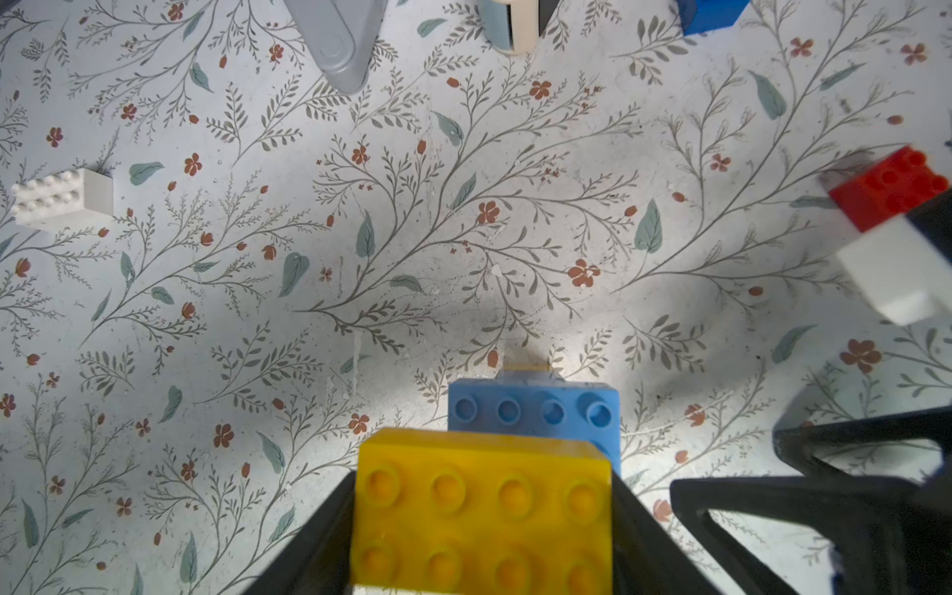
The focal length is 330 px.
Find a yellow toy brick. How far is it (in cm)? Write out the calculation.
Location: (484, 513)
Edges: (355, 505), (610, 522)
Size in pixels = sqrt((610 - 355)^2 + (522 - 505)^2) = 256 px
True size ≈ 5.8 cm
Distance = focal length * true size / size in pixels = 330 * 5.8 / 256 = 7.5 cm
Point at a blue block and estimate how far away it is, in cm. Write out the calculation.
Location: (570, 416)
Edges: (448, 387), (619, 430)
Size in pixels = sqrt((619 - 448)^2 + (430 - 387)^2) = 176 px
True size ≈ 6.3 cm
Distance = focal length * true size / size in pixels = 330 * 6.3 / 176 = 11.8 cm
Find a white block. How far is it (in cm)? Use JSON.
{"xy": [84, 195], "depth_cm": 25.8}
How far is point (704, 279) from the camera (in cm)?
21.2
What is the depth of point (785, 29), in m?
0.22
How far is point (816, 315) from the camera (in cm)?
20.2
